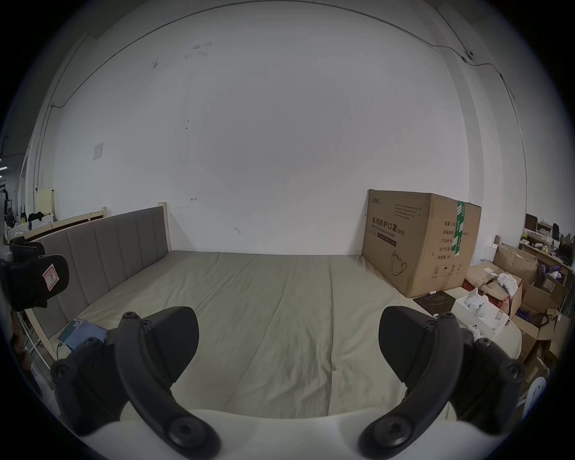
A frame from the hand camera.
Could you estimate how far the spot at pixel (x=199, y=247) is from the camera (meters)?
Its depth is about 1.177 meters.
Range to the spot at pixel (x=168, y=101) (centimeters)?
Close to 89.2 centimeters.
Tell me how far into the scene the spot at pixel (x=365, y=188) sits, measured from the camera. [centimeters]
It's 110.8 centimeters away.
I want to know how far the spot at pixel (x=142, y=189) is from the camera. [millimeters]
Estimated at 1052 millimeters.
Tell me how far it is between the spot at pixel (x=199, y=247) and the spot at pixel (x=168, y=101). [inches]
roughly 49.3 inches
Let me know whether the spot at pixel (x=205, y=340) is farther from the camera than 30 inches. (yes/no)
No.
